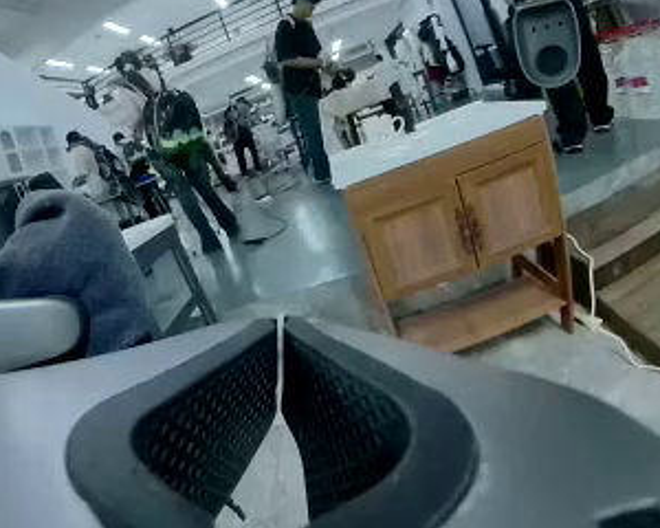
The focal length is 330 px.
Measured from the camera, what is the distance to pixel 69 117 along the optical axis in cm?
353.1

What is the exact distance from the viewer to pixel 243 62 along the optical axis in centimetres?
482.4

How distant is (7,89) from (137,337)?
16.083 feet

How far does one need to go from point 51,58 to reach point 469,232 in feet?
21.017

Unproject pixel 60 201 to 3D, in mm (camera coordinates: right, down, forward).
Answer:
(-127, -22, 126)

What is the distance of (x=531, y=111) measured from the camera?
0.764m

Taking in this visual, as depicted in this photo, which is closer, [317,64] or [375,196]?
[375,196]

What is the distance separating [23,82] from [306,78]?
3951 millimetres

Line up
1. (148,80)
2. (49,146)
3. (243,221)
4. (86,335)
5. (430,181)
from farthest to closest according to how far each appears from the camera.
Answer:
(49,146) > (243,221) > (148,80) > (430,181) > (86,335)

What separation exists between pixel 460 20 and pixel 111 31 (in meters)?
6.249

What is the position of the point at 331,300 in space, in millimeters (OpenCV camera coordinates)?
(5, 152, 1438)

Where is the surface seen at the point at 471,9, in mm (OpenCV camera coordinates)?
(2279, -3542, 3820)

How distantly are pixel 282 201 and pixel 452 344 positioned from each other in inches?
83.14

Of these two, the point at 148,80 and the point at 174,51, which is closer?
the point at 148,80

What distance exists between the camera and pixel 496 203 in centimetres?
87.3

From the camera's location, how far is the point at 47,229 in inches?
4.69

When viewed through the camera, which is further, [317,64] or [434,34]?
[434,34]

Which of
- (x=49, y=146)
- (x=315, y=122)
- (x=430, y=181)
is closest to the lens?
(x=430, y=181)

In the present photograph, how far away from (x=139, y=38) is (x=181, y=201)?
4.919 metres

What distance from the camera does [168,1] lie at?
166.58 inches

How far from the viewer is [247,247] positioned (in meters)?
2.181

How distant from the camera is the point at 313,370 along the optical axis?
98mm

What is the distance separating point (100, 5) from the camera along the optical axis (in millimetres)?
3677
